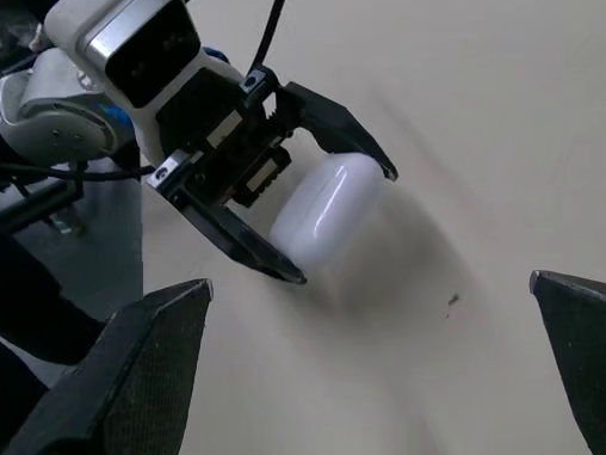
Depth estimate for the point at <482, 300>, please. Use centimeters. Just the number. 20.5
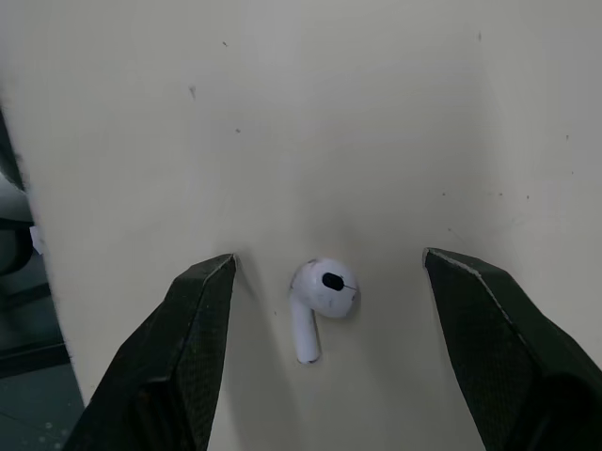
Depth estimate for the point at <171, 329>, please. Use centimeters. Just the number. 6.6
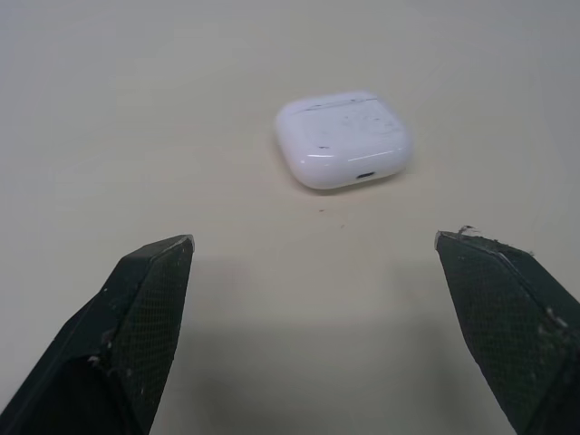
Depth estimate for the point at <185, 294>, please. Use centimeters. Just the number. 9.1
